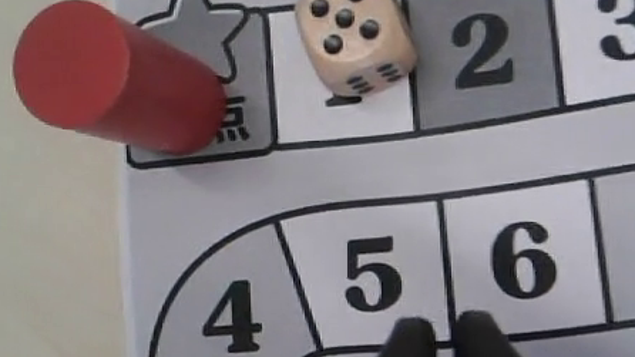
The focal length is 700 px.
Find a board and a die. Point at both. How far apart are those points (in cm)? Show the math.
Board: pixel (618, 161), depth ≈ 21.3 cm
Die: pixel (352, 24), depth ≈ 20.0 cm
Offset in the image plane ≈ 8.8 cm
Depth offset = 21.3 - 20.0 = 1.3 cm
Total distance = sqrt(offset in the image plane^2 + depth offset^2) = sqrt(8.8^2 + 1.3^2) = 8.9 cm
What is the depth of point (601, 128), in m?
0.21
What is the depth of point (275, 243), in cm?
22.9
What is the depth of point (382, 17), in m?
0.20
